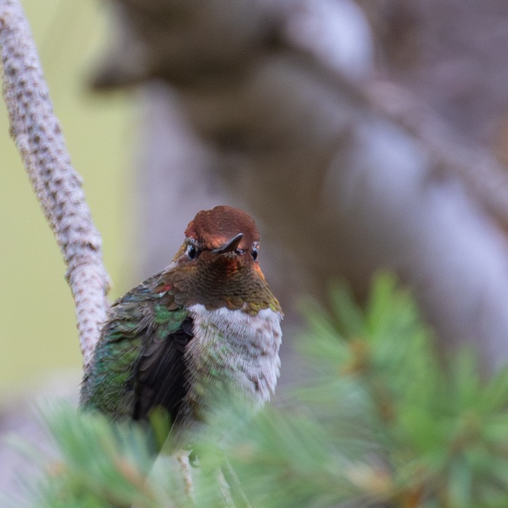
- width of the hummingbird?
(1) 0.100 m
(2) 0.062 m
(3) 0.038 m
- 3
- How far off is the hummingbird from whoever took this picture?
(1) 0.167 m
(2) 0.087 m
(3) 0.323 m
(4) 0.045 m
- 3
